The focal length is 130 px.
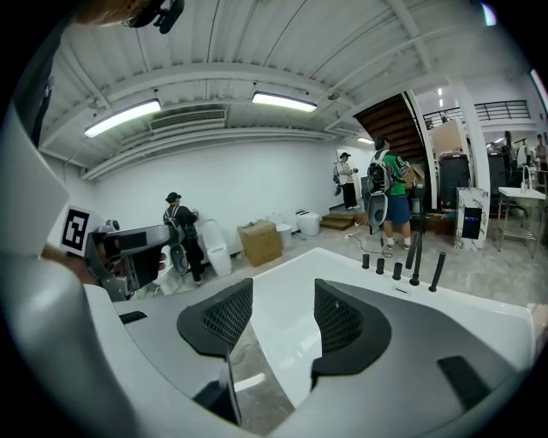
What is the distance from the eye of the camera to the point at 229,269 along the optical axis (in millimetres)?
2079

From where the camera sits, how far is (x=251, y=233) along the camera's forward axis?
2.092 metres

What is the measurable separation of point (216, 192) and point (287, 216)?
1789 millimetres

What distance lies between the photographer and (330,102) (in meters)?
2.167

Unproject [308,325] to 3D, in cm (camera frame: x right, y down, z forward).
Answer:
(13.1, 50.6, 50.2)

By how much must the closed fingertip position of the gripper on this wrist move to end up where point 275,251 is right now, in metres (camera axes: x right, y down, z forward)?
(-0.093, 0.558, 2.192)

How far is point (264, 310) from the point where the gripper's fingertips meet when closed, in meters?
0.730

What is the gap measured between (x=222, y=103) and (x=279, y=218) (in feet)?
8.357

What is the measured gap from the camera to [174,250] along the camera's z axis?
167.7cm

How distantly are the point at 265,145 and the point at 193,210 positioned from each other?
227.7 centimetres

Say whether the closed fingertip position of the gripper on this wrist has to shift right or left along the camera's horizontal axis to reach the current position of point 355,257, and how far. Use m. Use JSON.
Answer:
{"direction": "right", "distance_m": 1.134}

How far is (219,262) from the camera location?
1959 millimetres

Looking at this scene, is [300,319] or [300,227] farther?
[300,227]

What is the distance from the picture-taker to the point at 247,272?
2.051 meters

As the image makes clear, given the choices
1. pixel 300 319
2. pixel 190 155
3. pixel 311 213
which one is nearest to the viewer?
pixel 300 319

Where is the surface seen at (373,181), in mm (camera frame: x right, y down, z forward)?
(1299, -512, 1557)

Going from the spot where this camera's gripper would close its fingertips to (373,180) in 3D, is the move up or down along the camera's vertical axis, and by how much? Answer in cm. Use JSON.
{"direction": "up", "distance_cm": 57.5}

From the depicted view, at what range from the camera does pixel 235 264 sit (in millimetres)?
2387

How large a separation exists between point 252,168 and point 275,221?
4.472ft

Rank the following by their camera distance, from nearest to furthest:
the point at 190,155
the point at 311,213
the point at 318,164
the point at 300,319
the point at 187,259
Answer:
the point at 300,319
the point at 187,259
the point at 190,155
the point at 311,213
the point at 318,164

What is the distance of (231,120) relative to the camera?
2.254 m

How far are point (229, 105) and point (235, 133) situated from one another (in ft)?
1.835

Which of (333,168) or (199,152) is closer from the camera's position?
(199,152)

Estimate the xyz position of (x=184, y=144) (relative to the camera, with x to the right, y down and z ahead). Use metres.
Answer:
(-1.953, -1.506, 2.062)

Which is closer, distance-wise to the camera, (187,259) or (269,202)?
(187,259)

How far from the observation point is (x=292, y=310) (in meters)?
0.623

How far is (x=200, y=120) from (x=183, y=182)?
124.2 cm
